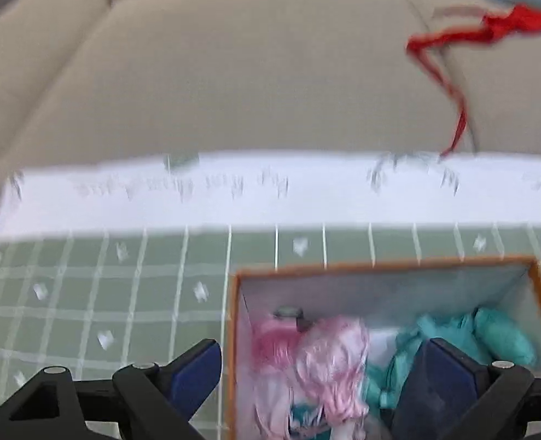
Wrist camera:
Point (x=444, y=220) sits 39.5 cm from the camera.
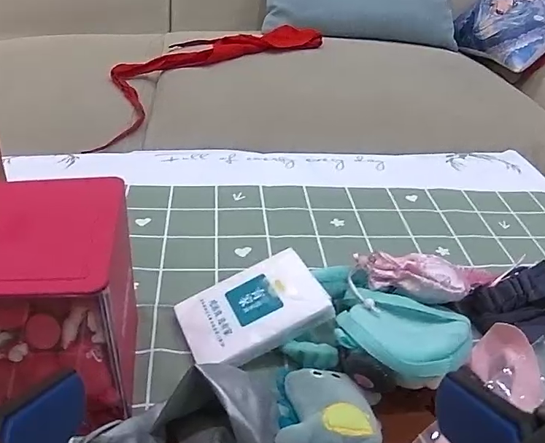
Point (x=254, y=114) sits 75.8 cm from the camera.
